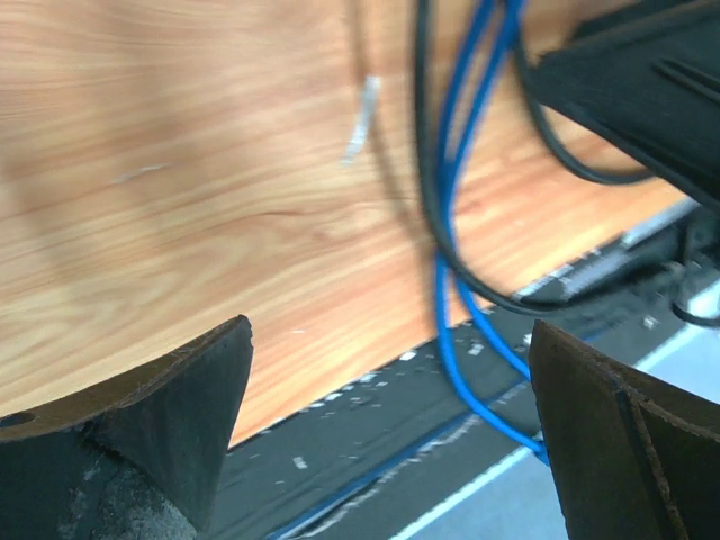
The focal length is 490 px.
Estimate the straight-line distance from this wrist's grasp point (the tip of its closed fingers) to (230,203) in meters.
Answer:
0.071

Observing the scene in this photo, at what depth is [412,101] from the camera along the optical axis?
18.6 centimetres

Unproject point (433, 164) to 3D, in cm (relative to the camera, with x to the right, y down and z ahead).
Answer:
(3.0, -4.3, 19.8)

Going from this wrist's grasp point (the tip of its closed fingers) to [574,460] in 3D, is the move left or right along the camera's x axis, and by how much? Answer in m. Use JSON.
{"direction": "right", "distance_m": 0.041}

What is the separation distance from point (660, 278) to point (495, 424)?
0.148 metres

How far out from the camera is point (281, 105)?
16.5cm

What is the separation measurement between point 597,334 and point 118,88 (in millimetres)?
284

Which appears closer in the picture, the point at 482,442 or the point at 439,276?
the point at 439,276

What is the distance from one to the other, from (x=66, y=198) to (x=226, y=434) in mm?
84

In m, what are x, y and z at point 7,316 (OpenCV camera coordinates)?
(-0.106, 0.014, 0.153)

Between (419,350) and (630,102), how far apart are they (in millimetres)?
143

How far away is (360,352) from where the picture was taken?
221 mm

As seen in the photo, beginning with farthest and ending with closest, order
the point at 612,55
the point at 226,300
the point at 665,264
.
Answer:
the point at 665,264
the point at 226,300
the point at 612,55

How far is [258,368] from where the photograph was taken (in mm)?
200

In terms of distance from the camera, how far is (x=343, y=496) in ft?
0.811

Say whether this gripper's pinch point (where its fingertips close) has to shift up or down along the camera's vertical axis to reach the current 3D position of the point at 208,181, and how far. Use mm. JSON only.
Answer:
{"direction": "up", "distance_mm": 48}

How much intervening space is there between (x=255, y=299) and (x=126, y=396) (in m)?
0.099

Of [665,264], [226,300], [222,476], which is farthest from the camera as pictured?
[665,264]

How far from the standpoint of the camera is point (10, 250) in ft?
0.481

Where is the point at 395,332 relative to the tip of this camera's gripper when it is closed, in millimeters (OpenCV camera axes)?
(8, 10, 76)

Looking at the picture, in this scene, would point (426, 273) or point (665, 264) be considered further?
point (665, 264)

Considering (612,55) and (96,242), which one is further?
(96,242)

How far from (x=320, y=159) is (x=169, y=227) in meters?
0.057

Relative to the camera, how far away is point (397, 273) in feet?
0.701

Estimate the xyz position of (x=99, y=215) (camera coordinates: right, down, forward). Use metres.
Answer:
(-0.079, -0.017, 0.154)

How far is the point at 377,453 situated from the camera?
251 millimetres

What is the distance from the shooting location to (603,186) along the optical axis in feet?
0.834
